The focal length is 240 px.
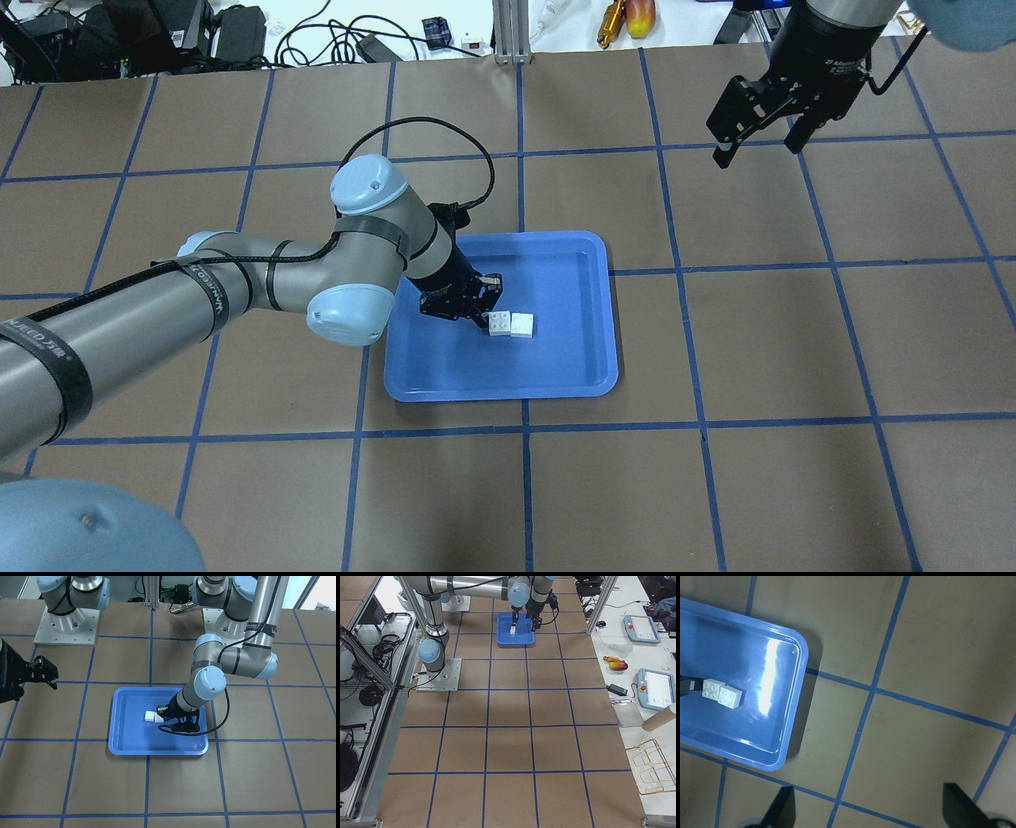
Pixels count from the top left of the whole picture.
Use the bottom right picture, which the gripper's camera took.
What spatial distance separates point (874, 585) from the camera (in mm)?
381

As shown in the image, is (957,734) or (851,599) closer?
(851,599)

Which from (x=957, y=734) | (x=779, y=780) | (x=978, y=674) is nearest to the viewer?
(x=978, y=674)

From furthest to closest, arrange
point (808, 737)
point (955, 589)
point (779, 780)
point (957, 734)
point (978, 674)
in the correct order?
point (779, 780) → point (808, 737) → point (957, 734) → point (978, 674) → point (955, 589)

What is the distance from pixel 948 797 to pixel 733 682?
1.410 feet

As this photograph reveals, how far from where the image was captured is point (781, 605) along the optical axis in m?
0.408

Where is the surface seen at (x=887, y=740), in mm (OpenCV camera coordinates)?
(65, 74, 439)

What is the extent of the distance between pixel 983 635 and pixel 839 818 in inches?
16.90

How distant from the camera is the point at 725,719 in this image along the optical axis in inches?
18.70

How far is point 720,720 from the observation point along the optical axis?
0.477m

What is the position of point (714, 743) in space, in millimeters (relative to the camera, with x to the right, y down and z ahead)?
(-265, 84, 468)

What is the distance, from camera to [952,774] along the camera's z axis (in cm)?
43.7

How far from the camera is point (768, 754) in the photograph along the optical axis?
0.472m

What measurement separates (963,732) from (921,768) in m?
0.098

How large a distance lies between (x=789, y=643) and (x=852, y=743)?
21.2cm

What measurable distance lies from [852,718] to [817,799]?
7.39 inches

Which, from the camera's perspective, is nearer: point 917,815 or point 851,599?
point 851,599

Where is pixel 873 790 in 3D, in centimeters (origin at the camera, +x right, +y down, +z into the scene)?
(4.4, 17.3, 46.7)

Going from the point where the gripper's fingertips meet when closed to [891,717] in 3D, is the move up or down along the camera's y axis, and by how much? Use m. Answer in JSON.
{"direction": "up", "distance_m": 0.031}

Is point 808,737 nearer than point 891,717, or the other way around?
point 891,717

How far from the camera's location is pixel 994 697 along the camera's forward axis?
39.4 cm

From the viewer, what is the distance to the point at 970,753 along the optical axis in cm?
42.2

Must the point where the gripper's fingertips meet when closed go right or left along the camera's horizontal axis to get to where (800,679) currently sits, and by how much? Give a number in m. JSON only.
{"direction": "left", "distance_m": 0.094}

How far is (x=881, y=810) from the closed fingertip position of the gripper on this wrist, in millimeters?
356

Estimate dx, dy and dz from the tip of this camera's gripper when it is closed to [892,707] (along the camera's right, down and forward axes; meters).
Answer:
(0.061, -0.048, 0.264)

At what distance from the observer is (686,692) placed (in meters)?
0.409

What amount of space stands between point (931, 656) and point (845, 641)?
144 mm
